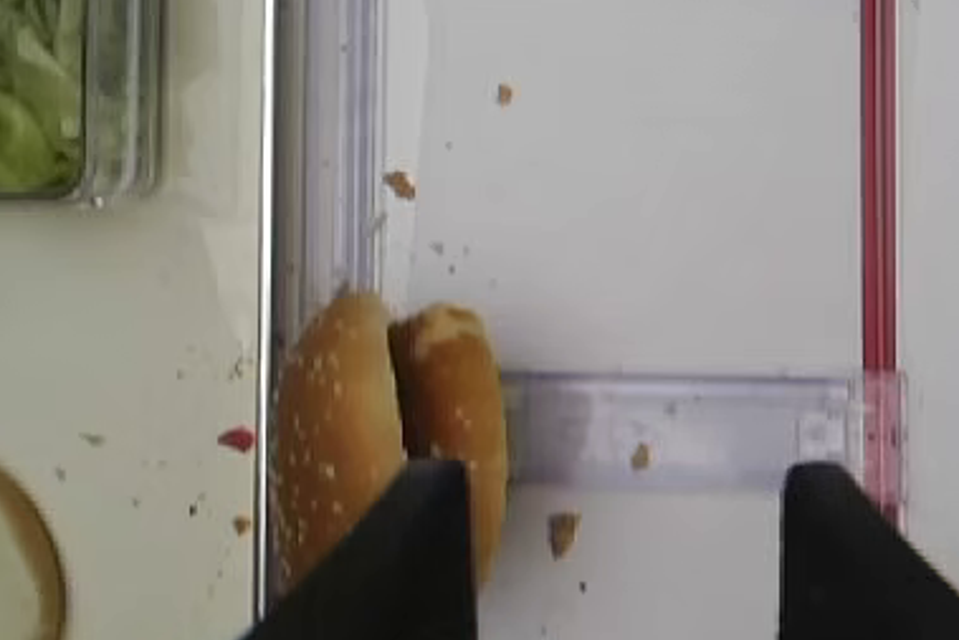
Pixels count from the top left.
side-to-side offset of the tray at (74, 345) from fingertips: Left: 0.178 meters
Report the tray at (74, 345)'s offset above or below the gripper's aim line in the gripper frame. Down: 0.112 meters
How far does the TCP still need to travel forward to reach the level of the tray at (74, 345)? 0.262 meters
